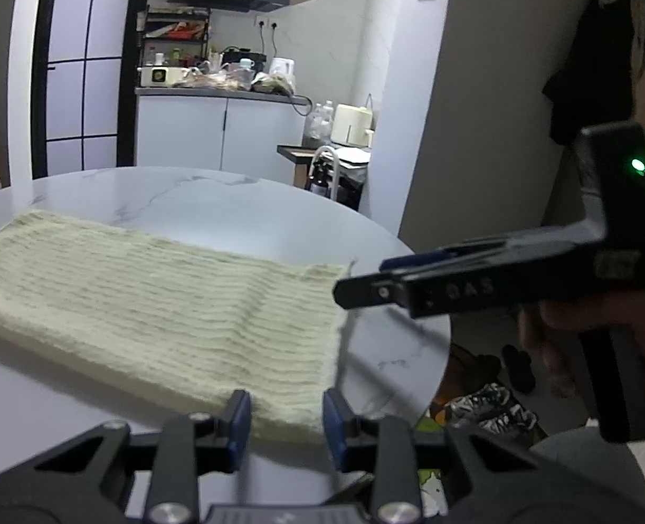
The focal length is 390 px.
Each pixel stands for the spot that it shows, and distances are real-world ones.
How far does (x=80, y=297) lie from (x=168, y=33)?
2423 mm

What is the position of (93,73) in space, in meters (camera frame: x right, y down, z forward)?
(-1.416, -1.271, 1.978)

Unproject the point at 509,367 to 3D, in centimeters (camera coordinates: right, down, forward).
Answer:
(82.6, 43.4, 151.8)

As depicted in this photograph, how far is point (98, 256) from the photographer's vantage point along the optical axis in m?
0.270

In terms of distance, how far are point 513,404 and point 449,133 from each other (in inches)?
37.78

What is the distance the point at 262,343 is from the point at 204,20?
2530 mm

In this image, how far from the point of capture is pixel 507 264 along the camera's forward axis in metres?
0.163

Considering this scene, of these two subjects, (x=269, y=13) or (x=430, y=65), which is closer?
(x=430, y=65)

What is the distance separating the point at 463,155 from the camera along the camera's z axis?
1.292 metres

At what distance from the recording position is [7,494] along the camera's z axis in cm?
4.4

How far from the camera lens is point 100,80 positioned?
2026mm

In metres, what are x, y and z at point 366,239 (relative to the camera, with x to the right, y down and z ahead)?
(0.047, -0.024, 0.419)

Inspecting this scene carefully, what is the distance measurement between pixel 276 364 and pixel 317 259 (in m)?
0.156

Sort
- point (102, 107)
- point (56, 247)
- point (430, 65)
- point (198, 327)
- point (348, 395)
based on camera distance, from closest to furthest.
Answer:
point (348, 395)
point (198, 327)
point (56, 247)
point (430, 65)
point (102, 107)

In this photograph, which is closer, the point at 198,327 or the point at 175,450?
the point at 175,450

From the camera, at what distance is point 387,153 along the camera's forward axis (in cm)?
133.8

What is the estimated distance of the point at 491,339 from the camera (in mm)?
1685

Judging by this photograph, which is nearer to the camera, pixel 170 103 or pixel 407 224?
pixel 407 224

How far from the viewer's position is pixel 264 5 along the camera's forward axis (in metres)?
2.057

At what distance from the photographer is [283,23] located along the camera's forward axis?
7.709ft

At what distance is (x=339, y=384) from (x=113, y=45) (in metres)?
2.643

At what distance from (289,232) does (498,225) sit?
1.413 meters

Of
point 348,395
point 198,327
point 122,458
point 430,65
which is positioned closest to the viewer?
point 122,458
